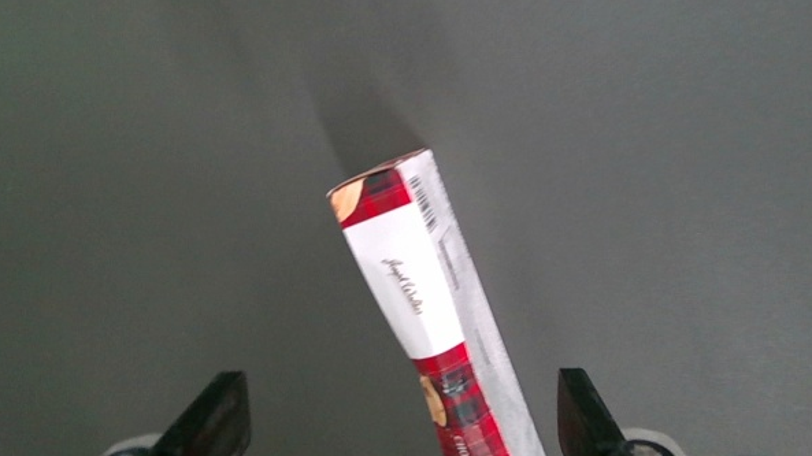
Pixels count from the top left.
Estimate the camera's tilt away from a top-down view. 20 degrees
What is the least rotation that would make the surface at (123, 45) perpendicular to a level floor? 90 degrees
